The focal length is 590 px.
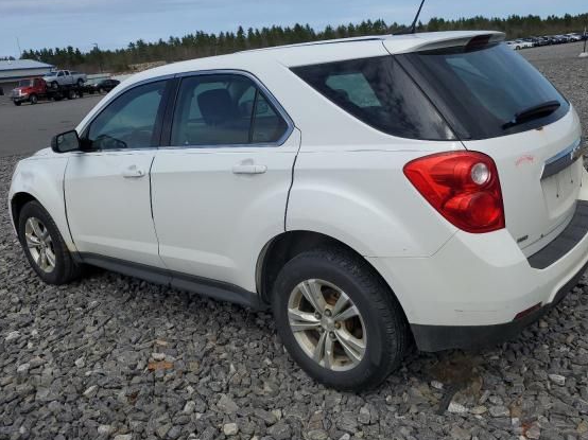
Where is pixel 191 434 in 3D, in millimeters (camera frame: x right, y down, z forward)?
(-498, 1042, 2915)

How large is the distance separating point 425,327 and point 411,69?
3.81 feet

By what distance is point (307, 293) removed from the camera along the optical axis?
2980 millimetres

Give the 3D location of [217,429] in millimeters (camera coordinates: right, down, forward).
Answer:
(-376, 1026, 2927)

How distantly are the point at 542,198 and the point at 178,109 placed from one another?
2.13 meters

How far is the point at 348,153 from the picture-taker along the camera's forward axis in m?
2.70

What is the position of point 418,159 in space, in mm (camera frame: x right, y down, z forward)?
(530, -257, 2510)

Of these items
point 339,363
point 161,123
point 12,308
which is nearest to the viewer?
point 339,363

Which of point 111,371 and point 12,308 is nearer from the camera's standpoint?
point 111,371

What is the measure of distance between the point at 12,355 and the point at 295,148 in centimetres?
240

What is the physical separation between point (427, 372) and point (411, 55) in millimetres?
1663

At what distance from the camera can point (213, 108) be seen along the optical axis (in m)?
3.41

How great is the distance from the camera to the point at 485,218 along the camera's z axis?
2496 mm

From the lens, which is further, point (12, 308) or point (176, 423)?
point (12, 308)

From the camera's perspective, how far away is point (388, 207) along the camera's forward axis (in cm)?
257

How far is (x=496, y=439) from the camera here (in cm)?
266

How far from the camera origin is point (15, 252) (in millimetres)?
5993

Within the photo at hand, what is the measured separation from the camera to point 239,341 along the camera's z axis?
3.73 meters

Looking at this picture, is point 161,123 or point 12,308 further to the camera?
point 12,308

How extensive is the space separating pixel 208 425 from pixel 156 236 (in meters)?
1.25

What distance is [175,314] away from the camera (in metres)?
4.19

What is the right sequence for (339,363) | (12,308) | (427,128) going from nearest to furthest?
(427,128) < (339,363) < (12,308)

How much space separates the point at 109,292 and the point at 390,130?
2.96 m
